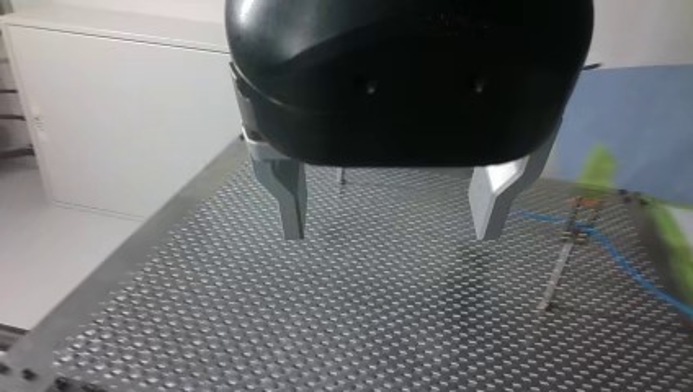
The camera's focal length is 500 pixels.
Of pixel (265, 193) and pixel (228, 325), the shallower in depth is pixel (228, 325).
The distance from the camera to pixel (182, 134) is 1.68 m.
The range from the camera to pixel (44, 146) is 1.84 m.
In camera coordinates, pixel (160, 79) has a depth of 1.59 m.
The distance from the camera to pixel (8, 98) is 2.04 m.
